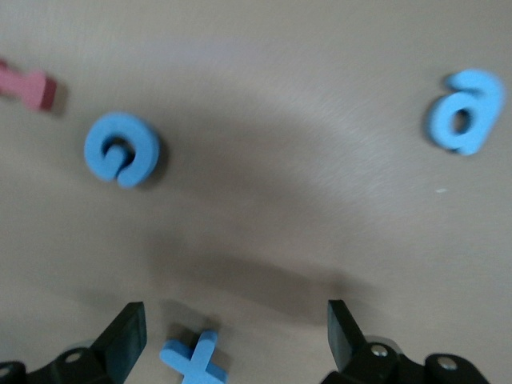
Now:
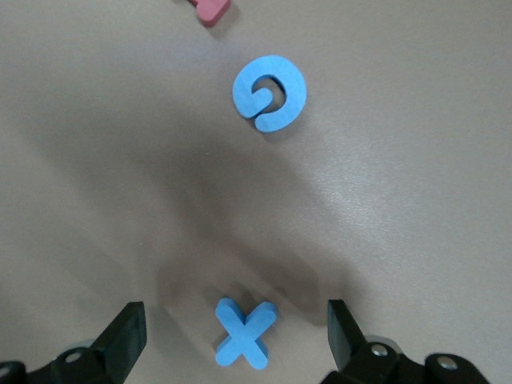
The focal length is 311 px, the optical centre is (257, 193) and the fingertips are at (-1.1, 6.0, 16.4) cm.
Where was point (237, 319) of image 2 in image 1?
[181, 358]
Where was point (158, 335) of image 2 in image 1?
out of view
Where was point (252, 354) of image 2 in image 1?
[208, 382]
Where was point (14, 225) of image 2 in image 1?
out of view
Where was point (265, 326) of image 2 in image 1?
[208, 355]
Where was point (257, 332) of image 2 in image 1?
[203, 363]
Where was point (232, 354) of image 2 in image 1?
out of view
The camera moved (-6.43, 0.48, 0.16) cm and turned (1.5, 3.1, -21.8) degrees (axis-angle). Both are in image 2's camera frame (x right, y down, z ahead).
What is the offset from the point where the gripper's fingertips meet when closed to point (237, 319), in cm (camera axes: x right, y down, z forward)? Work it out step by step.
Same point in image 1: (181, 358)
Lens distortion: small
Without the rotation = (181, 358) rotated by (-1.5, -3.1, 21.8) degrees = (102, 327)
Parallax in x = 102 - 237 = -135 px
Pixels from centre = 102 - 257 = -155 px
Depth = (focal length × move right - pixels from centre × move ahead) / parallax = (311 × (-6.43) - (-155) × 0.16) / (-135) = (-1999.73 - (-24.8)) / (-135) = -1974.93 / (-135) = 14.6 cm
Right of the camera = (x - centre x) × depth / focal length = (237 - 257) × 14.6 / 311 = -0.9 cm
Down from the camera = (y - centre y) × depth / focal length = (319 - 193) × 14.6 / 311 = 5.9 cm
Offset = (right, down, depth) - fingertips = (-0.9, 5.9, 14.6) - (-1.1, 6.0, 16.4) = (0.2, -0.1, -1.8) cm
Between the fingers? yes
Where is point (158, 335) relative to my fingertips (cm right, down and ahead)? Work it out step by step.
Same point in image 1: out of view, so can't triangulate
Depth by eye ≈ 15.5 cm
Right of the camera = (x - centre x) × depth / focal length = (158 - 257) × 15.5 / 311 = -4.9 cm
Down from the camera = (y - centre y) × depth / focal length = (335 - 193) × 15.5 / 311 = 7.1 cm
Offset = (right, down, depth) - fingertips = (-4.9, 7.1, 15.5) - (-1.1, 6.0, 16.4) = (-3.8, 1.1, -0.9) cm
Between the fingers? maybe
